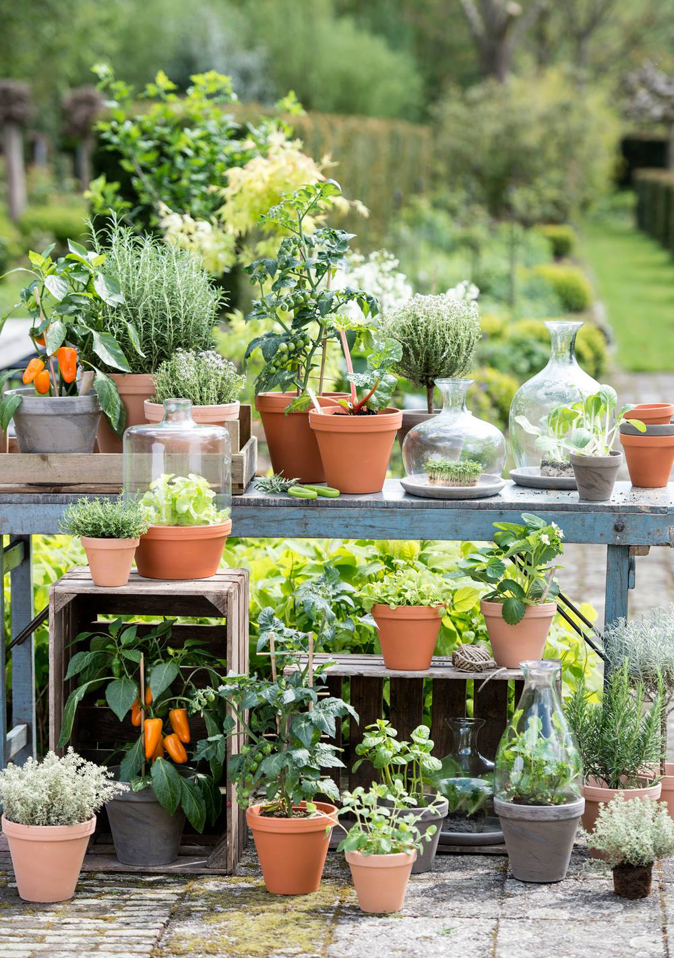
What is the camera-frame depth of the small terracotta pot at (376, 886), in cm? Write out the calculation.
Edge pixels: (345, 857), (416, 857)
True size parallel to the image plane ≈ 16.5 cm
Size in the image = 416 − 345 = 71 px
Focal length ≈ 2280 px
Depth = focal length × true size / size in the image = 2280 × 16.5 / 71 = 529.9 cm
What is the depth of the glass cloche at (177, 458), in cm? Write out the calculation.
Edge pixels: (126, 430), (228, 517)
True size parallel to the image plane ≈ 34.6 cm
Size in the image = √((228 − 126)² + (517 − 430)²) = 134 px
Depth = focal length × true size / size in the image = 2280 × 34.6 / 134 = 588.7 cm
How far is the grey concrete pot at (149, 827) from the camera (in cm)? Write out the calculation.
Edge pixels: (108, 821), (184, 821)
True size parallel to the image plane ≈ 19.4 cm
Size in the image = 184 − 108 = 76 px
Depth = focal length × true size / size in the image = 2280 × 19.4 / 76 = 582.0 cm
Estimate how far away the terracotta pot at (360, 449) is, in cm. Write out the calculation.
Edge pixels: (309, 424), (401, 424)
True size parallel to the image plane ≈ 24.2 cm
Size in the image = 401 − 309 = 92 px
Depth = focal length × true size / size in the image = 2280 × 24.2 / 92 = 599.7 cm
